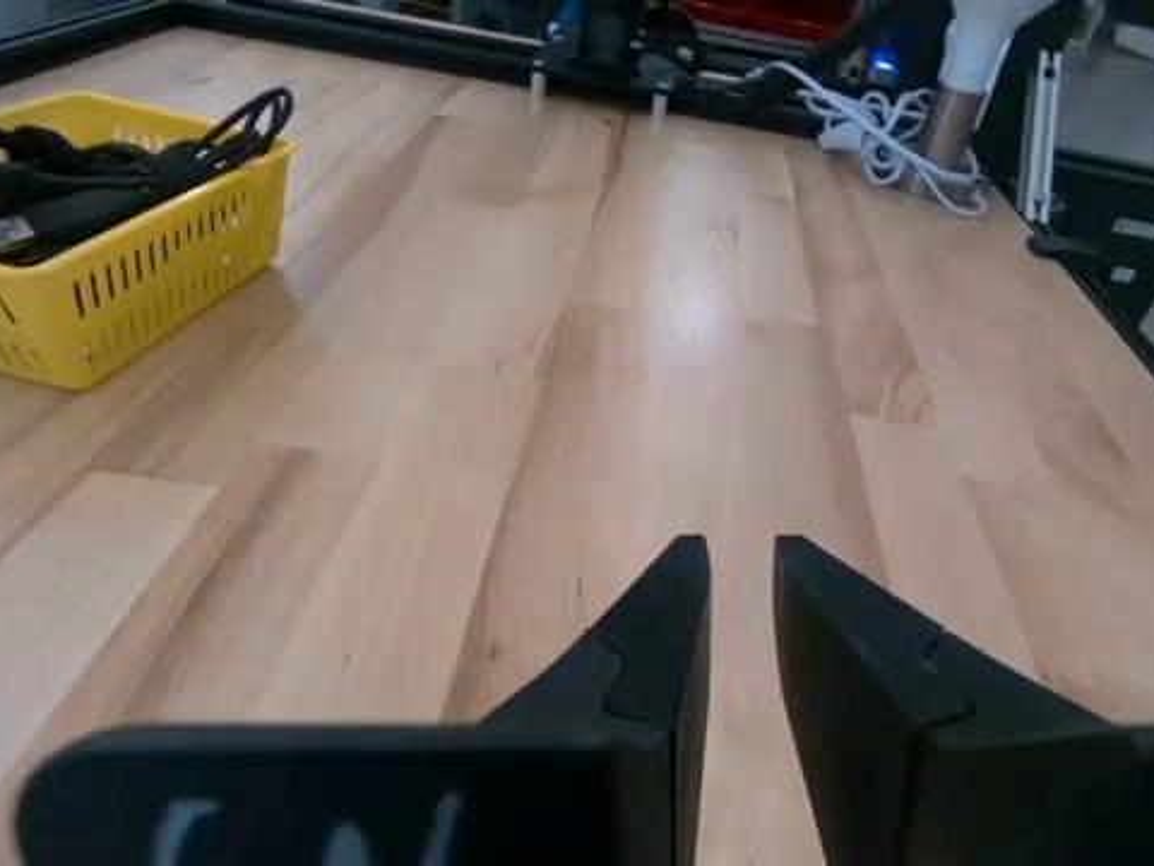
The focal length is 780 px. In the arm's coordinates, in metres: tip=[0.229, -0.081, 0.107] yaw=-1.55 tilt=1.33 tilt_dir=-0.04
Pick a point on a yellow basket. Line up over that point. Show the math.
Yellow basket: at (51, 323)
Going straight down, the gripper lands: below the image
Gap right in the image: about -0.205 m
Gap up in the image: about 0.153 m
Image right, in the arm's axes = (cos(yaw), sin(yaw)) = (cos(-1.55), sin(-1.55)) = (0.021, -1.000)
Image up, in the arm's axes = (-sin(yaw), cos(yaw)) = (1.000, 0.021)
Move = gap right * image right + gap up * image up = -0.205 * (0.021, -1.000) + 0.153 * (1.000, 0.021) = (0.149, 0.208) m
New position = tip + move = (0.229, -0.081) + (0.149, 0.208) = (0.378, 0.127) m
Distance to move = sqrt(0.149^2 + 0.208^2) = 0.256 m
Lined up already (within 0.02 m)? 0.256 >= 0.02, so no
